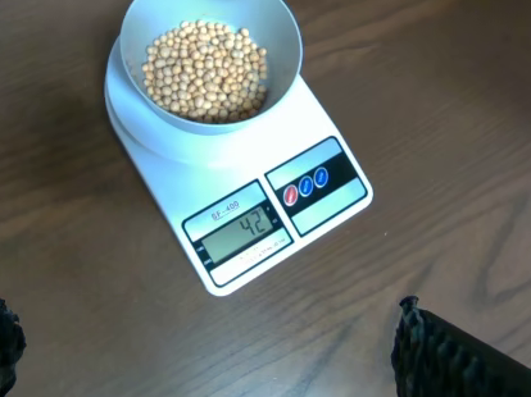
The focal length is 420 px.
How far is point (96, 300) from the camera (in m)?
0.302
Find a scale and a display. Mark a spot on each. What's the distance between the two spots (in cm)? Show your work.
Scale: at (257, 186), depth ≈ 31.5 cm
Display: at (252, 224), depth ≈ 31.0 cm
Difference in the image plane ≈ 2.9 cm
Depth difference = 31.5 - 31.0 = 0.5 cm
Distance = √(difference in the image plane² + depth difference²) = √(2.9² + 0.5²) = 2.9 cm
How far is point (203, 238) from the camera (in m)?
0.302
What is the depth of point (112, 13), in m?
0.366
